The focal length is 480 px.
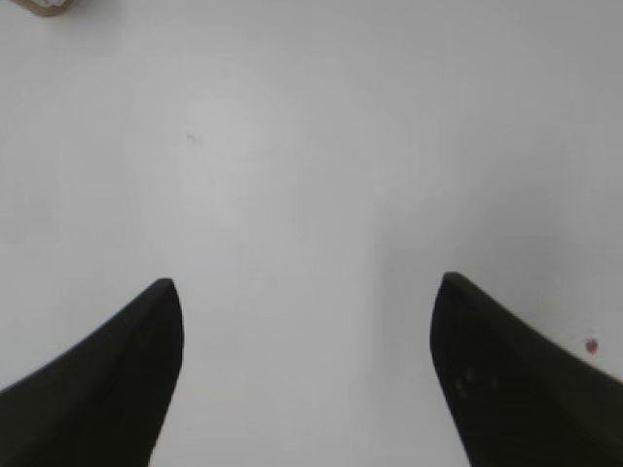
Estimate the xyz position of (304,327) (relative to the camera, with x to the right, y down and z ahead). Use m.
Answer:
(-0.007, 0.084, 0.359)

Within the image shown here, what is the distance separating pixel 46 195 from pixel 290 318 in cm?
20.7

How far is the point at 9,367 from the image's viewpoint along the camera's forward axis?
0.373 metres

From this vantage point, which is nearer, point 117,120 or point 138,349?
point 138,349

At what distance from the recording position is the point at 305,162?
0.352m

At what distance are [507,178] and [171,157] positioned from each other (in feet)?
0.806

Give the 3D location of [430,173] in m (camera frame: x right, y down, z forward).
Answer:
(0.085, -0.031, 0.347)

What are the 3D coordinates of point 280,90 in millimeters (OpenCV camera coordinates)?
(-24, -91, 349)

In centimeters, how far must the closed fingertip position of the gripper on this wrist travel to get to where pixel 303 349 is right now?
25.1

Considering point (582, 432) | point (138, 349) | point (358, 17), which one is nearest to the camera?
point (582, 432)

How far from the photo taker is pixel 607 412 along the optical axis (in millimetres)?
65

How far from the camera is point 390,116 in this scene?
346 millimetres

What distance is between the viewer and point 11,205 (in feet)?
1.200

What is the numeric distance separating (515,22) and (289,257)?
231 millimetres

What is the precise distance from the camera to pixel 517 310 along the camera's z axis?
35.0 cm

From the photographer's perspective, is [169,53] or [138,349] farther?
[169,53]

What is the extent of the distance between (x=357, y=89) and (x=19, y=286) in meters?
0.296

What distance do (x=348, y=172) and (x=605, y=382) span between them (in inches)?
11.13

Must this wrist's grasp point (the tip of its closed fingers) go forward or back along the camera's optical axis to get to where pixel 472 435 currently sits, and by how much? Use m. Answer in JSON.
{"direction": "back", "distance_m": 0.022}

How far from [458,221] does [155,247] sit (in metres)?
0.227

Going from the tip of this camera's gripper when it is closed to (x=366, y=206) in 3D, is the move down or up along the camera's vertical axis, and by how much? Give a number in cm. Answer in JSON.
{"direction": "up", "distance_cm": 3.2}

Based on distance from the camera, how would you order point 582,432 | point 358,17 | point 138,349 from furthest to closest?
point 358,17 → point 138,349 → point 582,432

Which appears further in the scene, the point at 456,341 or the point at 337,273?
the point at 337,273

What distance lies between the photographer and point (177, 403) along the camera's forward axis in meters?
0.368

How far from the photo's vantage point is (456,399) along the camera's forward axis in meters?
0.107

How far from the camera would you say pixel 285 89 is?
34.9 centimetres

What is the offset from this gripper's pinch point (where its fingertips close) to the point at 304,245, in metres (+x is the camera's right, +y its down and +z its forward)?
(-0.006, -0.003, 0.234)
